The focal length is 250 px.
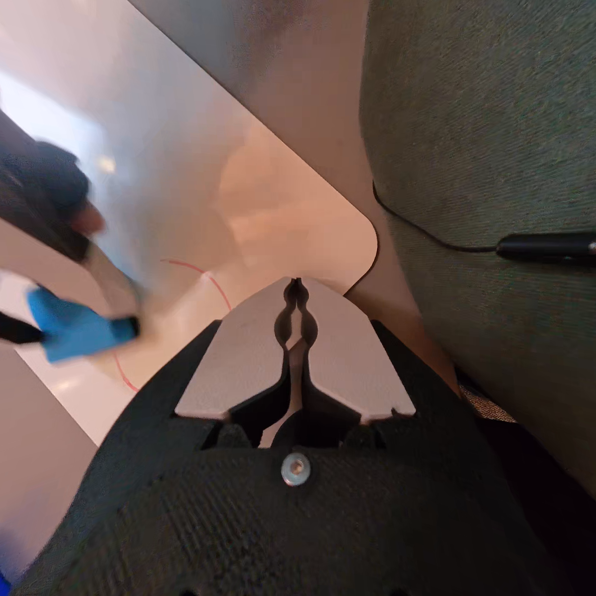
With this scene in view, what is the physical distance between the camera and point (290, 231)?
0.15 metres

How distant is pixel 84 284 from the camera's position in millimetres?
118

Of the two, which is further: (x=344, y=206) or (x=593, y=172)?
(x=344, y=206)

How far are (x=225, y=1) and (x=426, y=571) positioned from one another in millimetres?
252

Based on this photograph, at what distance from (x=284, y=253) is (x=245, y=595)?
133mm

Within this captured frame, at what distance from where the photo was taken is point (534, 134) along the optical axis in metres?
0.06

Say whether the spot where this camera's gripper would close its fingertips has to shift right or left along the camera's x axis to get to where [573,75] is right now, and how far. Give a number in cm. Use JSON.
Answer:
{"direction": "right", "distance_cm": 5.5}

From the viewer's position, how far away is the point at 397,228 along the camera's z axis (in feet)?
0.41

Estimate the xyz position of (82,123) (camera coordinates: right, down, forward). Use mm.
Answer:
(-143, -116, 166)

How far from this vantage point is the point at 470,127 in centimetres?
7.1

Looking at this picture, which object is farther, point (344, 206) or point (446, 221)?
point (344, 206)

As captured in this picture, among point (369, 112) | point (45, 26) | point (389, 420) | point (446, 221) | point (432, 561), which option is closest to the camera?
point (432, 561)

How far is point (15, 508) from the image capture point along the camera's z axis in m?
0.19

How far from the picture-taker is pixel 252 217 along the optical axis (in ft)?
0.50

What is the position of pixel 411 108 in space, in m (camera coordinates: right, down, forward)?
(0.040, -0.067, 0.088)

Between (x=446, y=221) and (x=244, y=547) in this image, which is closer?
(x=244, y=547)

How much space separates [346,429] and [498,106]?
0.09 m

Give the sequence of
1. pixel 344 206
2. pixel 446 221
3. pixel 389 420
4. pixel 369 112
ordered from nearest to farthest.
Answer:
1. pixel 389 420
2. pixel 446 221
3. pixel 369 112
4. pixel 344 206

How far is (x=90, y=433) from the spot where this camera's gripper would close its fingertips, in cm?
18.1

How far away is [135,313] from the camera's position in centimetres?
16.6

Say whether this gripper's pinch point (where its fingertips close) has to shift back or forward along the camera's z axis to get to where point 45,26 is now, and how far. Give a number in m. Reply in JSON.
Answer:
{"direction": "forward", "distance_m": 0.022}

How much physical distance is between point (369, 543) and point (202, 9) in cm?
25.0

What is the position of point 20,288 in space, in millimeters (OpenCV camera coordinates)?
(-199, -7, 179)

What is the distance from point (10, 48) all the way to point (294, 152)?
21.4 centimetres

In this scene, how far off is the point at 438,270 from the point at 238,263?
0.11 meters

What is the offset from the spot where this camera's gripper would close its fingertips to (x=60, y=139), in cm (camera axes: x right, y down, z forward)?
(-15.9, -9.8, 2.4)

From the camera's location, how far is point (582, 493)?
116 millimetres
